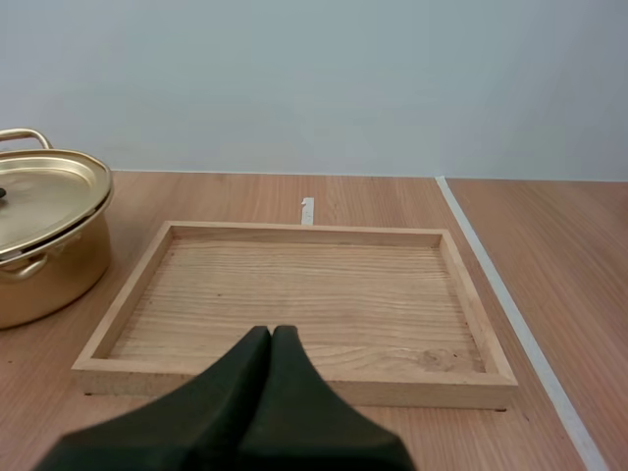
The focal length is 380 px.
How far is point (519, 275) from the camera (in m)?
0.331
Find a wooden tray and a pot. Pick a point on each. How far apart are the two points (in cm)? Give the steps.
Wooden tray: pixel (383, 303), depth ~ 28.9 cm
Pot: pixel (57, 191), depth ~ 29.3 cm
Difference across the image ~ 26.6 cm
Depth difference = 29.3 - 28.9 = 0.4 cm
Total distance = sqrt(difference across the image**2 + depth difference**2) = sqrt(26.6**2 + 0.4**2) = 26.6 cm
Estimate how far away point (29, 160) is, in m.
0.332
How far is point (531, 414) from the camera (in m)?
0.227
